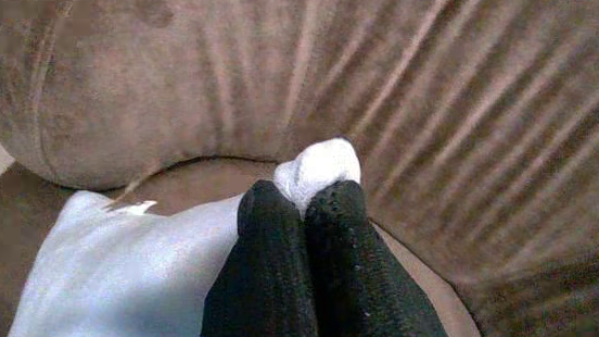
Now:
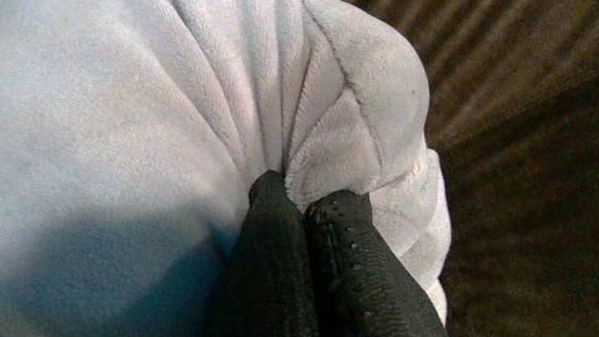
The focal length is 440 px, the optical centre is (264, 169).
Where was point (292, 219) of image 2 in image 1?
on the gripper
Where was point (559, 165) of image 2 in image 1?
out of view
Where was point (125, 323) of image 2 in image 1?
out of view
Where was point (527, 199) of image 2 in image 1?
out of view
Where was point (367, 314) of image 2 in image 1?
on the gripper
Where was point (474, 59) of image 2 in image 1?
[528, 211]
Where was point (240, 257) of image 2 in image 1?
on the gripper
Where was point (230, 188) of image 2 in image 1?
out of view
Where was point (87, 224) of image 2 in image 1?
out of view
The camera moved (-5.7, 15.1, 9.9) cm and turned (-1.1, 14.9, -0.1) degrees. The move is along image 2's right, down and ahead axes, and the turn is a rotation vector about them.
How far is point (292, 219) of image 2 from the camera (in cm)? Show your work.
Match in image 1: it moves with the camera, so can't triangulate
Depth ≈ 8.2 cm
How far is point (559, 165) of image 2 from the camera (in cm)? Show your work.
Match in image 1: out of view, so can't triangulate
Depth ≈ 43.4 cm
